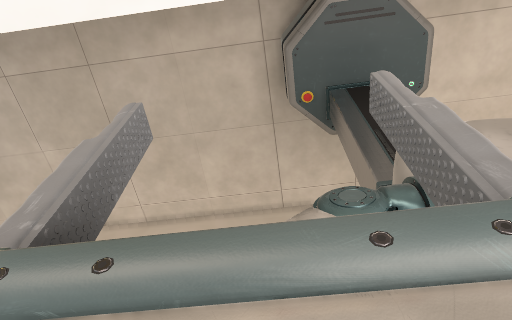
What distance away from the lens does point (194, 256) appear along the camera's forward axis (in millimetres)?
75

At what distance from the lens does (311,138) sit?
1790 mm

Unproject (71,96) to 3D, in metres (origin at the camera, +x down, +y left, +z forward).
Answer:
(-0.301, 0.874, 1.684)

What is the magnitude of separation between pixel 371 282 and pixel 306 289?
0.038ft

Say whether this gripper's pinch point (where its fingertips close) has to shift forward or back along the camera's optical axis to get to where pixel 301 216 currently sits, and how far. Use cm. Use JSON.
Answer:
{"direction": "forward", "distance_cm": 24.0}

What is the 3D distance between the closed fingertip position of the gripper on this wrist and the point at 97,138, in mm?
87

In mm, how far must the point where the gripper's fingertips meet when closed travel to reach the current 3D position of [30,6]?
843

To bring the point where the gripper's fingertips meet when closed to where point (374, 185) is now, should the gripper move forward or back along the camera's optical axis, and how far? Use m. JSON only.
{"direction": "forward", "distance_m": 0.639}

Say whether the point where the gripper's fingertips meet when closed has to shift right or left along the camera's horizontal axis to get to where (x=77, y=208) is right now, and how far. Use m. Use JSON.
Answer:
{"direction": "left", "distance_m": 0.065}

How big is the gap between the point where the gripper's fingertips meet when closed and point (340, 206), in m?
0.294

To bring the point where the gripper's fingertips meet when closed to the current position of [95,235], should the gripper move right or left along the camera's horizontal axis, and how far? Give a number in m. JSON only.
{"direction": "left", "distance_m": 0.063}

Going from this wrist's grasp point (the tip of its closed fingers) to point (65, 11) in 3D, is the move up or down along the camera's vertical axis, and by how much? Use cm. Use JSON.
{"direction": "up", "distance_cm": 30.6}

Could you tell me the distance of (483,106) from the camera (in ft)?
5.576

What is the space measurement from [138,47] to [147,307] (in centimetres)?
166.7

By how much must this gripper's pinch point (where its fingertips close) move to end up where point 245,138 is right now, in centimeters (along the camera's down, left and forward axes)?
(-7.8, 5.3, 158.6)

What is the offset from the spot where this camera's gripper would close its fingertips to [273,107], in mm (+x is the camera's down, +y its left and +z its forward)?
(-222, -84, 1501)

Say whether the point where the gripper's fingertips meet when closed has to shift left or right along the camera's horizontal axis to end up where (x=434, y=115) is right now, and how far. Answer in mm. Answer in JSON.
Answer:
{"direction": "right", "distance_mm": 69}

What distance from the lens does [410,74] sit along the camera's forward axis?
4.459 feet

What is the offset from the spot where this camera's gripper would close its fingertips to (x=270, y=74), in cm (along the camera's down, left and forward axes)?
(-36.1, -6.6, 142.0)

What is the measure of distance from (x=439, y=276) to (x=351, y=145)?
1037 mm
